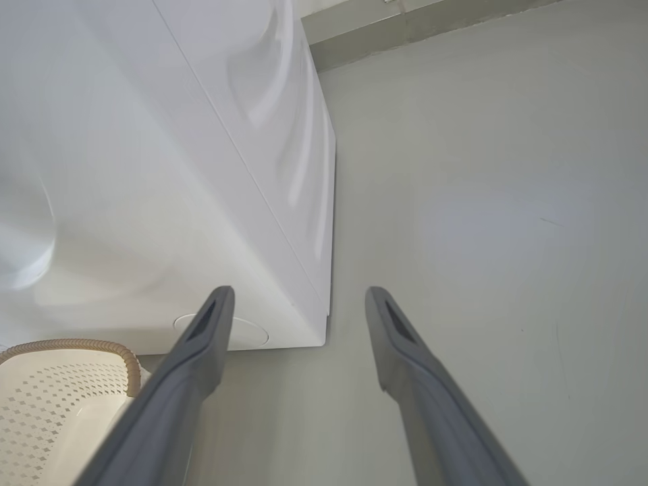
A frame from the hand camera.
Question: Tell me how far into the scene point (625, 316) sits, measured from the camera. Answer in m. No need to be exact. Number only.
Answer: 0.34

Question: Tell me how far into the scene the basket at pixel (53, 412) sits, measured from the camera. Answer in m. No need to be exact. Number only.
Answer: 0.43

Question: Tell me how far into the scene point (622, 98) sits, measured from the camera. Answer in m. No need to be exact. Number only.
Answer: 0.51

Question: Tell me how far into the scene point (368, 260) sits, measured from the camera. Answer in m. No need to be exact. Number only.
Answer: 0.47

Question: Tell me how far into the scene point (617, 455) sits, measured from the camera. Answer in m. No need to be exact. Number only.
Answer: 0.28

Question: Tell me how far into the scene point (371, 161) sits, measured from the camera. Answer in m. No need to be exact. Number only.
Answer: 0.59

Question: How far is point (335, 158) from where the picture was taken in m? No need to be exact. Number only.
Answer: 0.63

